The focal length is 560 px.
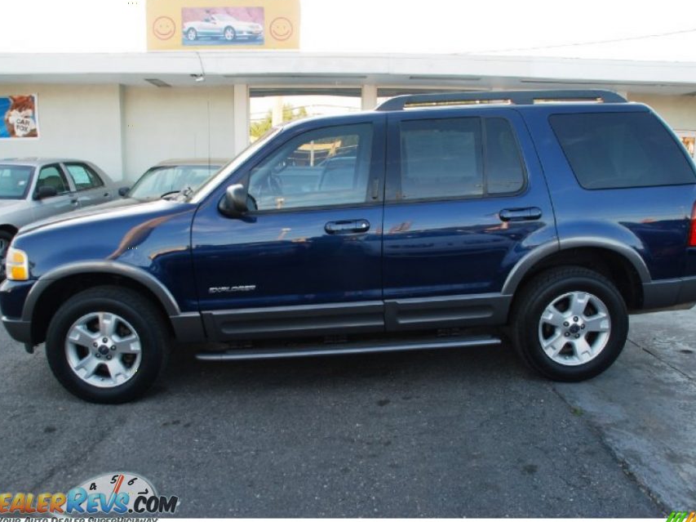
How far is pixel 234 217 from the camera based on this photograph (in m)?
3.72

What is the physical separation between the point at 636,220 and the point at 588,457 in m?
1.74

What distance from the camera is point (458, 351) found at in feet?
15.7

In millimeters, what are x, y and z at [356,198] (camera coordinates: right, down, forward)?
(62, -432, 3824)

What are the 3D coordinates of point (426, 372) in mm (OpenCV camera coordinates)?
(610, 869, 4332)

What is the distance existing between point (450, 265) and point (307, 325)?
3.51 ft

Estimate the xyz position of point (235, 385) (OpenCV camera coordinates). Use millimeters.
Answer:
(-836, 927, 4159)

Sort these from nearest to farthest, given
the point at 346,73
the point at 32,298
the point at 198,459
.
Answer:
the point at 198,459 → the point at 32,298 → the point at 346,73

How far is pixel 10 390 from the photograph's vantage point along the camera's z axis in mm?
4138

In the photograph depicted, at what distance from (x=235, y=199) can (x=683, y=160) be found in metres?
3.21

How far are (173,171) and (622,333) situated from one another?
6375 mm

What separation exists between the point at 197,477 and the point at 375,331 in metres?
1.52

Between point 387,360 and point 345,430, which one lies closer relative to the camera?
point 345,430

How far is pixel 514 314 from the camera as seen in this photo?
404cm

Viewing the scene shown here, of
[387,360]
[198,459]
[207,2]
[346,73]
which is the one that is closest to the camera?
[198,459]

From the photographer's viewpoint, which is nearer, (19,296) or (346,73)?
(19,296)

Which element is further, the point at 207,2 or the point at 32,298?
the point at 207,2

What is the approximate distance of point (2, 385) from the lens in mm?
4230

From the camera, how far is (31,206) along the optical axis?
7.74 m

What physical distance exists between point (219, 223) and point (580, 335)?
2.66 meters

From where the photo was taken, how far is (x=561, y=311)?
402cm

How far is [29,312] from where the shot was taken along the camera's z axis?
377 cm

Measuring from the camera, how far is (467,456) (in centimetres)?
314
